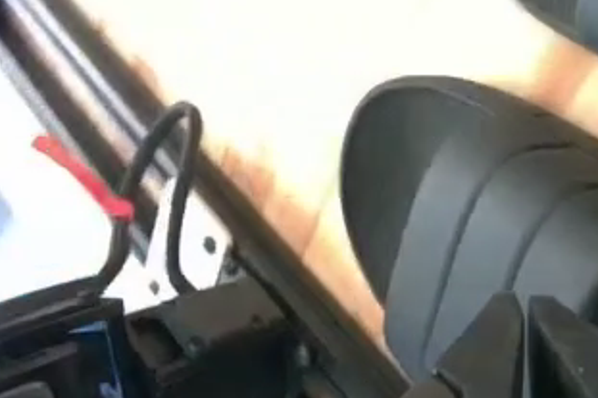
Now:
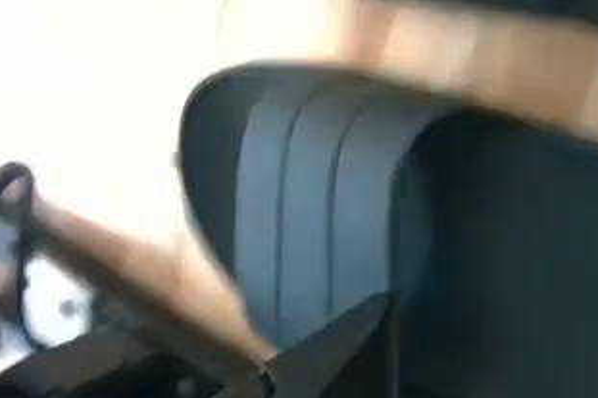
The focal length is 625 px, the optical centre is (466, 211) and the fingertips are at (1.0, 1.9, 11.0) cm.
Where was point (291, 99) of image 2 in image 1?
[487, 147]
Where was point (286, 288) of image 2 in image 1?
[438, 328]
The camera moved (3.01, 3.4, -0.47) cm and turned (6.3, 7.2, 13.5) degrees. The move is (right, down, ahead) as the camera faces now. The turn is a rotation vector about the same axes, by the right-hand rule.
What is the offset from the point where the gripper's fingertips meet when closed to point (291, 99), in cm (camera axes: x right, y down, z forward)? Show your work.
Match in image 1: (487, 147)
Lens distortion: small
Without the rotation = (487, 147) rotated by (-6.3, -7.2, -13.5) degrees = (402, 221)
Parallax in y = 221 - 99 = 122 px
Pixels from centre = 221 - 211 = 10 px
Depth = (focal length * move down - pixels from centre * move ahead) / parallax = (625 * 3.4 - 10 * (-0.47)) / 122 = (2125 - (-4.7)) / 122 = 2129.7 / 122 = 17.5 cm
Right of the camera = (x - centre x) * depth / focal length = (291 - 466) * 17.5 / 625 = -4.9 cm
Down from the camera = (y - centre y) * depth / focal length = (99 - 211) * 17.5 / 625 = -3.1 cm
From the fingertips = (right, down, depth) - fingertips = (-4.9, -3.1, 17.5) - (1.0, 1.9, 11.0) = (-5.9, -5.0, 6.5) cm
Between the fingers? no
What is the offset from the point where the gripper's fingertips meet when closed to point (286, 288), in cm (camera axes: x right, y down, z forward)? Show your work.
Match in image 1: (438, 328)
Lens distortion: small
Without the rotation = (438, 328) rotated by (-6.3, -7.2, -13.5) degrees = (395, 415)
Parallax in y = 415 - 288 = 127 px
Pixels from centre = 415 - 211 = 204 px
Depth = (focal length * move down - pixels from centre * move ahead) / parallax = (625 * 3.4 - 204 * (-0.47)) / 127 = (2125 - (-95.88)) / 127 = 2220.88 / 127 = 17.5 cm
Right of the camera = (x - centre x) * depth / focal length = (286 - 466) * 17.5 / 625 = -5.0 cm
Down from the camera = (y - centre y) * depth / focal length = (288 - 211) * 17.5 / 625 = 2.2 cm
From the fingertips = (right, down, depth) - fingertips = (-5.0, 2.2, 17.5) - (1.0, 1.9, 11.0) = (-6.0, 0.3, 6.5) cm
Between the fingers? no
